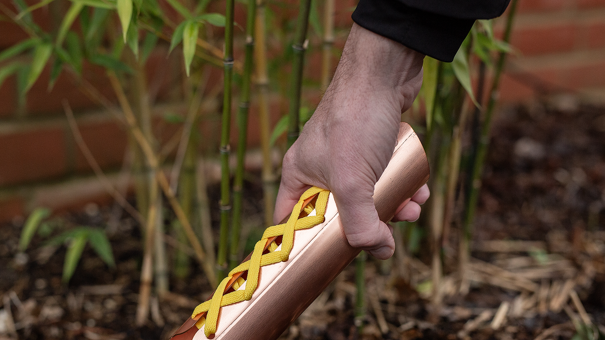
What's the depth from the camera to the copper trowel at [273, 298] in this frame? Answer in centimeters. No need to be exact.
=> around 64 centimeters
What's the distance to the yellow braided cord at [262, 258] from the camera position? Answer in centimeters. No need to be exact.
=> around 64 centimeters
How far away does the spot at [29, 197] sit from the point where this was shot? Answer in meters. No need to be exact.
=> around 1.12 meters
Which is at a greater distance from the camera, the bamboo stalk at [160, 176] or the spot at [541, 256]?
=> the spot at [541, 256]
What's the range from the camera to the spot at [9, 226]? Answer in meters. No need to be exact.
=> around 1.11 meters
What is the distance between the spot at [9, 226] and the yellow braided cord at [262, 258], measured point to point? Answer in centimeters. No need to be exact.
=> around 56 centimeters
